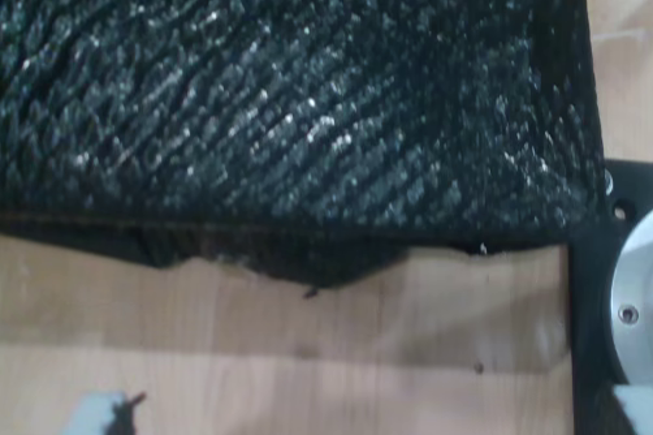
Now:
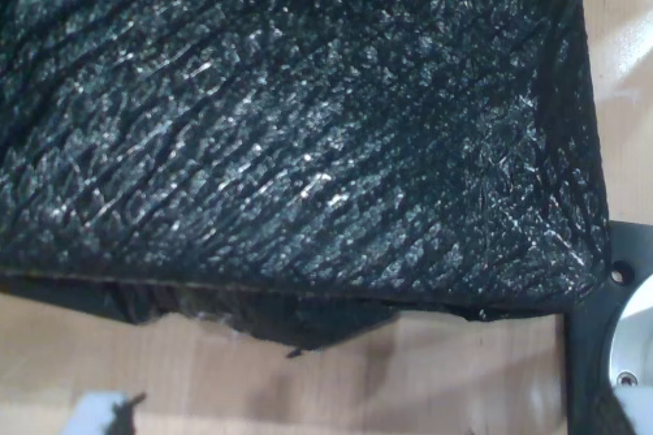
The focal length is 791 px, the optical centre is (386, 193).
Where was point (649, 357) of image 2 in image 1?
[650, 290]
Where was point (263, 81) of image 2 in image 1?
[267, 30]
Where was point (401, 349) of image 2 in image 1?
[411, 287]
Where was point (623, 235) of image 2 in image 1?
[626, 172]
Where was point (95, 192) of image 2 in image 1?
[115, 140]
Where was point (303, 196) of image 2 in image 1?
[309, 139]
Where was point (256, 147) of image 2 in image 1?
[263, 94]
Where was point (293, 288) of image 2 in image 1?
[303, 229]
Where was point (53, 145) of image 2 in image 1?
[74, 96]
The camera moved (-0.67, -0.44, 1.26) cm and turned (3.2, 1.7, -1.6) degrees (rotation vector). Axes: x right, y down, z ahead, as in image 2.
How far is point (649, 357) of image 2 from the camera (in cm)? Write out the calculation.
Match in image 1: (650, 290)
Lens distortion: small
With the camera's turn undone = (650, 290) rotated by (-3.2, -1.7, 1.6) degrees = (623, 341)
Parallax in x = 623 − 649 = -26 px
Pixels from centre = 623 − 386 = 237 px
Depth = (focal length × move right − pixels from centre × move ahead) ÷ parallax = (791 × (-0.67) − 237 × 1.26) ÷ (-26) = (-529.97 − 298.62) ÷ (-26) = -828.59 ÷ (-26) = 31.9 cm
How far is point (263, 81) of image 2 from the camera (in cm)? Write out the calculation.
Match in image 1: (267, 30)
Lens distortion: small
With the camera's turn undone = (267, 30) rotated by (-3.2, -1.7, 1.6) degrees = (248, 71)
Parallax in x = 248 − 263 = -15 px
Pixels from centre = 248 − 386 = -138 px
Depth = (focal length × move right − pixels from centre × move ahead) ÷ parallax = (791 × (-0.67) − (-138) × 1.26) ÷ (-15) = (-529.97 − (-173.88)) ÷ (-15) = -356.09 ÷ (-15) = 23.7 cm
